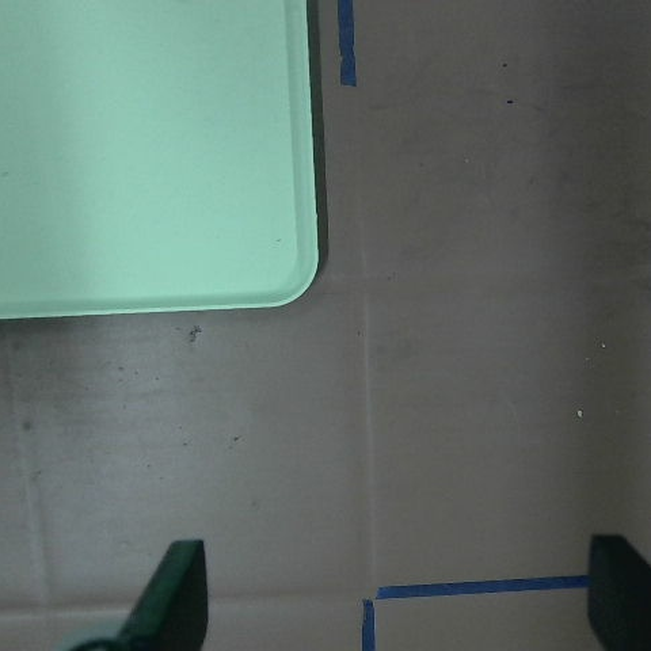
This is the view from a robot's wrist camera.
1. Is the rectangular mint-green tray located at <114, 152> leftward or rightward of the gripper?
left
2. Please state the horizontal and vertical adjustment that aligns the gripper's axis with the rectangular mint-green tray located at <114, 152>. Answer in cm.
left: 16.9 centimetres / up: 14.7 centimetres
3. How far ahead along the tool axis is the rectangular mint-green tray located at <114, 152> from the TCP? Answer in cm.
roughly 27.3 centimetres
